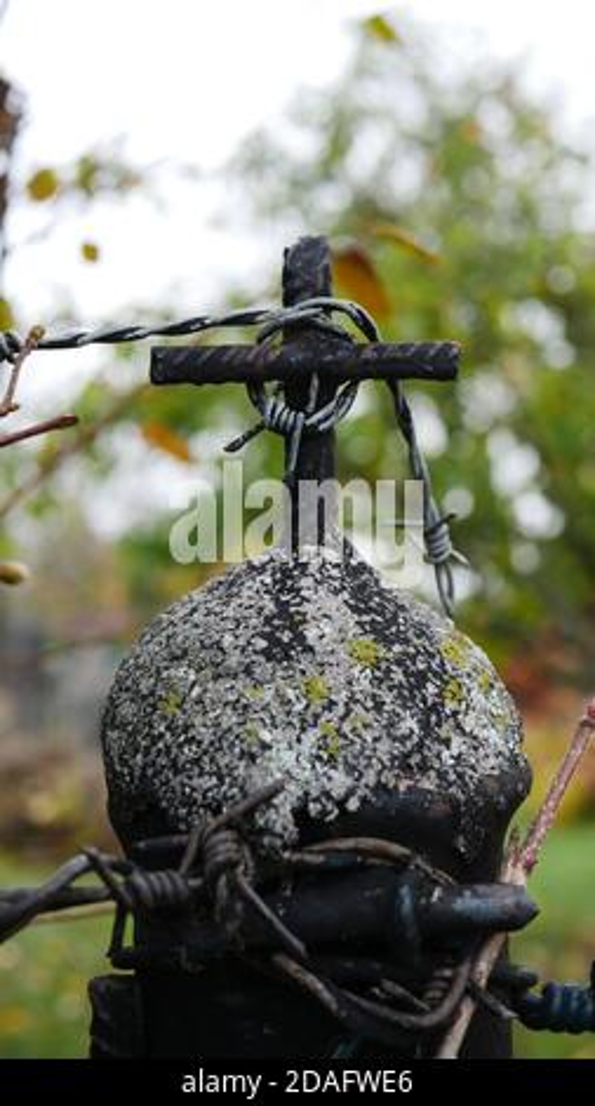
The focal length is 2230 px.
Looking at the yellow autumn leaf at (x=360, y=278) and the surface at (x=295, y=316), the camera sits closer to the surface at (x=295, y=316).
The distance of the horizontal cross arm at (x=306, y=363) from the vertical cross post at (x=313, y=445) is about 28 millimeters.
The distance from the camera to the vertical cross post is 667 millimeters.
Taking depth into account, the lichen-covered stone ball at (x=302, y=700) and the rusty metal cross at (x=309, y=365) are 103 millimeters apart.
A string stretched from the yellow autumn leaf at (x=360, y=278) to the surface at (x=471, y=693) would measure 430 millimeters.
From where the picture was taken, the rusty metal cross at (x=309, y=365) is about 653 millimeters away.
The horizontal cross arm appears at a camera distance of 653 millimeters.
